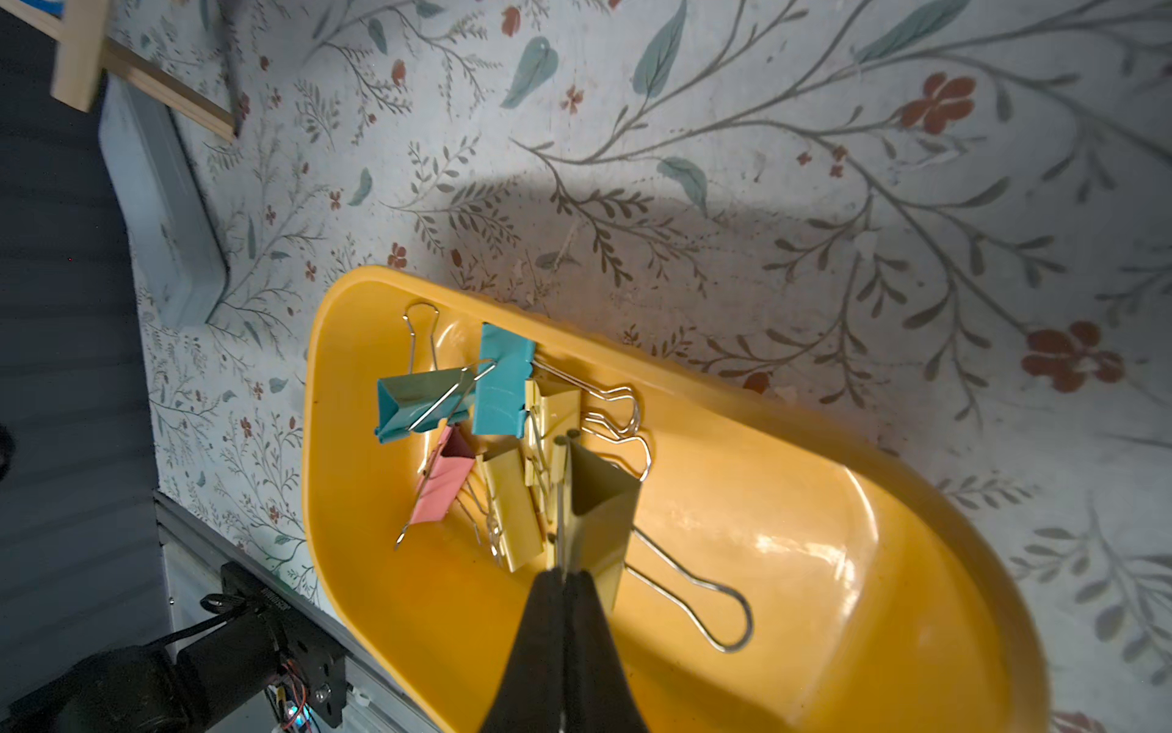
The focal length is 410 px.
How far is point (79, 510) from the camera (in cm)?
47.5
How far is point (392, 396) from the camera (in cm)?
18.7
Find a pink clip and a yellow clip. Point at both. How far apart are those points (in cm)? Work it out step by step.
Pink clip: at (437, 487), depth ~ 22.2 cm
Yellow clip: at (498, 469), depth ~ 20.0 cm
Difference across the image ~ 4.0 cm
Depth difference = 22.2 - 20.0 = 2.2 cm
Straight-line distance = sqrt(difference across the image**2 + depth difference**2) = sqrt(4.0**2 + 2.2**2) = 4.6 cm
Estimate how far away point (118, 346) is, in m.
0.485
